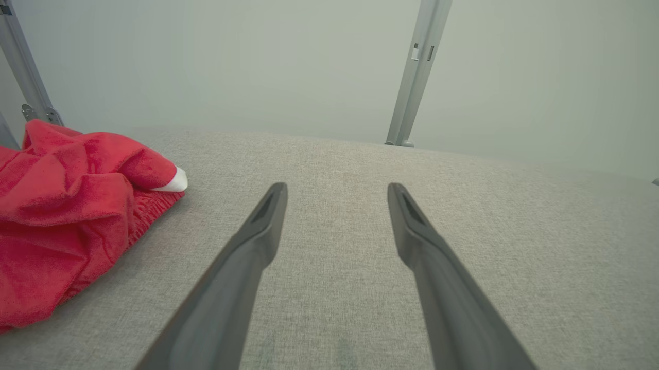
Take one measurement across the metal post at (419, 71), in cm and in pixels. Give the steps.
True span ≈ 6.9 cm
Opposite edges: (404, 68), (429, 74)
Span in the image = √((429 - 404)² + (74 - 68)²) = 26 px
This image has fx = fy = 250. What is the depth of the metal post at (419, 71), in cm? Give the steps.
Distance from the camera = focal length × true span / span in the image = 250 × 6.9 / 26 = 66.3 cm
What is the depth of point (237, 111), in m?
0.701
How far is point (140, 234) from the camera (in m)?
0.197
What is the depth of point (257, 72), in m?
0.645
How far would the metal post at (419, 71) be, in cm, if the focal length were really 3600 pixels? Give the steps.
Distance from the camera = focal length × true span / span in the image = 3600 × 6.9 / 26 = 955.4 cm
